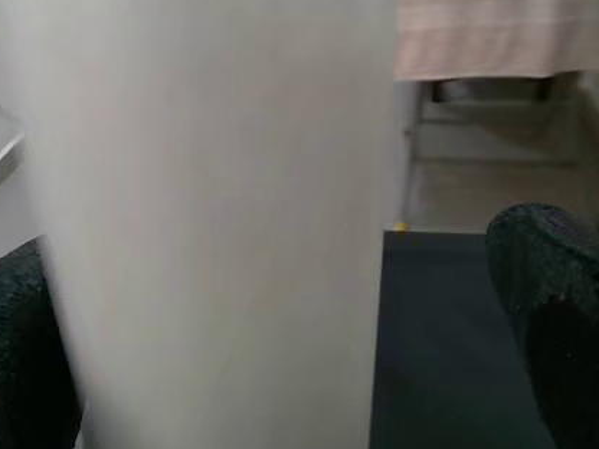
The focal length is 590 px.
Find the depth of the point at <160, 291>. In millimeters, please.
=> 60 mm, roughly.
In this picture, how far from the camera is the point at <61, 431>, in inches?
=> I'd estimate 3.0 in.
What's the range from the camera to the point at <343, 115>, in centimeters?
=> Approximately 6.1 cm.
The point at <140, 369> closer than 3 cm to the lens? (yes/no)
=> No
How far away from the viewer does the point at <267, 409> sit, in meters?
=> About 0.070 m from the camera.
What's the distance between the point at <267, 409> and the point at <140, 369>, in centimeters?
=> Roughly 1.6 cm.
